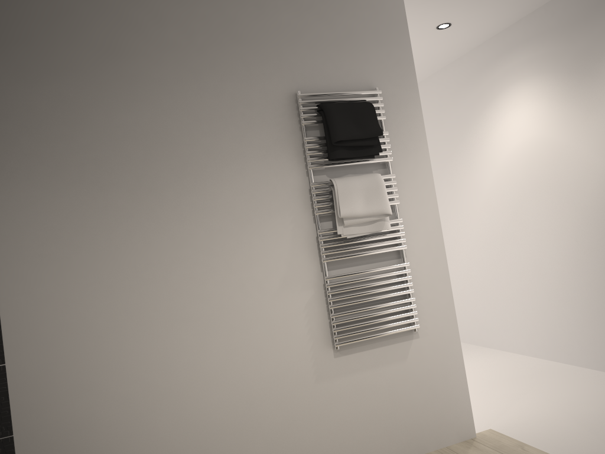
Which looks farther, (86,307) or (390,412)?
(390,412)

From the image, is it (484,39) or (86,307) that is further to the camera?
(484,39)

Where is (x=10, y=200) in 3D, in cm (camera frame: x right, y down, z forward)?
(-121, -4, 216)

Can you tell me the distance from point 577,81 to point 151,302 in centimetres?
300

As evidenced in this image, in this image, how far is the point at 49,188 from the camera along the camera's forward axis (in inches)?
87.4

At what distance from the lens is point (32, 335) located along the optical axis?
214 centimetres

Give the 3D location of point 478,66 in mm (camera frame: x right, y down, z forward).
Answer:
(1447, -1179, 4312)

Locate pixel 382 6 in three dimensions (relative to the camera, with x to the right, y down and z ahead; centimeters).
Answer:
(44, -112, 287)

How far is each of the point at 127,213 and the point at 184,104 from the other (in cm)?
57

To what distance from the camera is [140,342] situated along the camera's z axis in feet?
7.45

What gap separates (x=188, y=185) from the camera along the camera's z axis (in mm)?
2414

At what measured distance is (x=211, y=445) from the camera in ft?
7.61

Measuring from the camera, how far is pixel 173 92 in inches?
95.9

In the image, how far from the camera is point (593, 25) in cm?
329

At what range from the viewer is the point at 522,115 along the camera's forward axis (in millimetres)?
3925

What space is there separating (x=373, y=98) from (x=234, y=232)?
39.9 inches

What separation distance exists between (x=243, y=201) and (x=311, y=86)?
698 mm

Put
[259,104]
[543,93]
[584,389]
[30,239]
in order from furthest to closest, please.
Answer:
[543,93], [584,389], [259,104], [30,239]

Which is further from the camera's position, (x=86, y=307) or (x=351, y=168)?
(x=351, y=168)

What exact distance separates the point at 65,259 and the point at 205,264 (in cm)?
59

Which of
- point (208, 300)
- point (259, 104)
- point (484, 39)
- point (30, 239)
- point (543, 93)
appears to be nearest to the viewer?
point (30, 239)

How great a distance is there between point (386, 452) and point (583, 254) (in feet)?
6.54

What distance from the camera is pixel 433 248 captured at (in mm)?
2808
